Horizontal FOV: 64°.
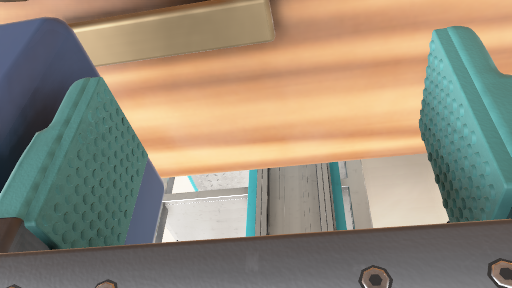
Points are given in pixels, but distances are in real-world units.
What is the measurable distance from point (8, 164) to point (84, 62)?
5.6 cm

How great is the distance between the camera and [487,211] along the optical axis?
0.08m

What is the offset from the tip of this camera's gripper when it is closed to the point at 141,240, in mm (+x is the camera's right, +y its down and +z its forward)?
(-55, 57, 55)

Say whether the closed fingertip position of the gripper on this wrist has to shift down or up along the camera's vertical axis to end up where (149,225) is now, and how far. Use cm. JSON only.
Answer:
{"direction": "down", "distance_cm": 5.2}

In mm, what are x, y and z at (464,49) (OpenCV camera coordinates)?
(51, -23, 100)

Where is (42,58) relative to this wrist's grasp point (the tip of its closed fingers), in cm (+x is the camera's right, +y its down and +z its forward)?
(-7.3, -1.4, 0.2)

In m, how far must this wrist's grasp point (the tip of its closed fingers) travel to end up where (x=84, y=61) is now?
0.07

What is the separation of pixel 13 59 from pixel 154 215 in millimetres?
99

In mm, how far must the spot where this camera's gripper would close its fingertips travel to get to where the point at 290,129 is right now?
169

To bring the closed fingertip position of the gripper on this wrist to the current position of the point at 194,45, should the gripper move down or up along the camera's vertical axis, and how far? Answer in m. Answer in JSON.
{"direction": "up", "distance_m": 0.042}

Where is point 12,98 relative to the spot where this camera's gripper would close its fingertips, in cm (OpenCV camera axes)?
(-7.4, 0.0, -1.1)

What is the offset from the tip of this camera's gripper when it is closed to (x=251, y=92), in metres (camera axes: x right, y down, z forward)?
(-0.007, -0.021, 0.143)

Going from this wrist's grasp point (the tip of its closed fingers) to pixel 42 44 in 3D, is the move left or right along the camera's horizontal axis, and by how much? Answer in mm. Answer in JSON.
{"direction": "left", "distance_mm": 74}

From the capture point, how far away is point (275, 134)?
30.3cm

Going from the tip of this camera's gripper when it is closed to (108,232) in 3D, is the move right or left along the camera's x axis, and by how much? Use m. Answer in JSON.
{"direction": "left", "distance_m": 0.046}

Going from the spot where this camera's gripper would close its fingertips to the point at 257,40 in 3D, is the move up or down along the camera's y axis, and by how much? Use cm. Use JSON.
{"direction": "up", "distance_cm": 4.4}

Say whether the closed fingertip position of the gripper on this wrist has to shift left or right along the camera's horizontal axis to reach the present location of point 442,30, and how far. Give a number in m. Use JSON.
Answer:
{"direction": "right", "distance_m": 0.045}

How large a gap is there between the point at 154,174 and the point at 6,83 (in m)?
0.09

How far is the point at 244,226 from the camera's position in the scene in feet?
3.58

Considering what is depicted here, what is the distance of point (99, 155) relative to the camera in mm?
117
